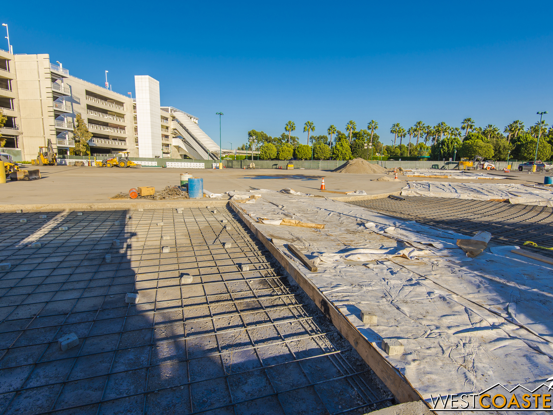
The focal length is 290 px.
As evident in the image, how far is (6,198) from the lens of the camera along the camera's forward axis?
9344 mm

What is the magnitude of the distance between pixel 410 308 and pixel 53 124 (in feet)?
160

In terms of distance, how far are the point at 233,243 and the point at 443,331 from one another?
12.8 feet

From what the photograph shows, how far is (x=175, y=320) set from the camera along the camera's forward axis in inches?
116

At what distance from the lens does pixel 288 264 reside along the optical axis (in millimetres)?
4134

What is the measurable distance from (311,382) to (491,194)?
14801 millimetres

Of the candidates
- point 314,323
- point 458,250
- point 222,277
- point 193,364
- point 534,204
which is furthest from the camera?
point 534,204

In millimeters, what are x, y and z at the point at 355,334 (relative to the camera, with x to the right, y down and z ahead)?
(676, 1095, 2492)

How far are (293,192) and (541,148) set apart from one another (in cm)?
6416

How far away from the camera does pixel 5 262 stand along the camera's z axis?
4347mm

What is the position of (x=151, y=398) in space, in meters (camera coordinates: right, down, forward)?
(-0.88, 1.35, 2.00)

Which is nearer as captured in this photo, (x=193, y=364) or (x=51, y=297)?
(x=193, y=364)

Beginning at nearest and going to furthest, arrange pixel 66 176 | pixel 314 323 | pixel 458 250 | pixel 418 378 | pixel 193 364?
1. pixel 418 378
2. pixel 193 364
3. pixel 314 323
4. pixel 458 250
5. pixel 66 176

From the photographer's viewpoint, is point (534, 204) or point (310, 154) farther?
point (310, 154)

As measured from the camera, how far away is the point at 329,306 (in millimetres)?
2966

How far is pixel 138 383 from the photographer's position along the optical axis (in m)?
2.12

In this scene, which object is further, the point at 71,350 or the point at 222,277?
the point at 222,277

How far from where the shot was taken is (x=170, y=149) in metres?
63.9

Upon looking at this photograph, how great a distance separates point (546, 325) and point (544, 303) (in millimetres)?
515

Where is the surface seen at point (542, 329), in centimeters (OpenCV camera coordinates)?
(237, 109, 262)

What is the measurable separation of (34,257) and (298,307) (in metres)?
4.42

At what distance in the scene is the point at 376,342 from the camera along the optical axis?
2.34 meters

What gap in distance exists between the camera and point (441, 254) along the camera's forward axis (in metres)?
4.69
